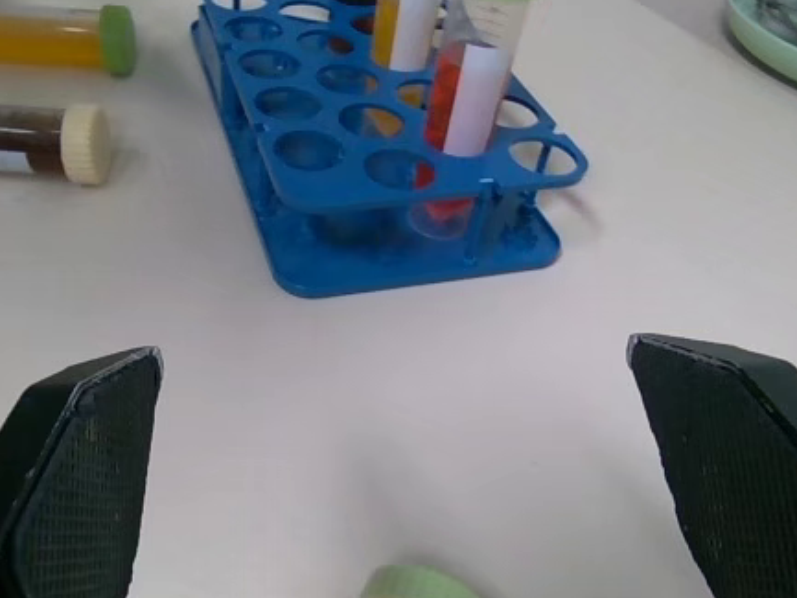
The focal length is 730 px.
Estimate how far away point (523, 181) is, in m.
0.269
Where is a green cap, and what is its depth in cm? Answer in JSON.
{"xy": [118, 41], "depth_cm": 36.6}
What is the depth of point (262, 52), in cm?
32.0
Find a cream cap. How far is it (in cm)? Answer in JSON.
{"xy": [87, 146], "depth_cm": 29.5}
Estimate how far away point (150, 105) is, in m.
0.364
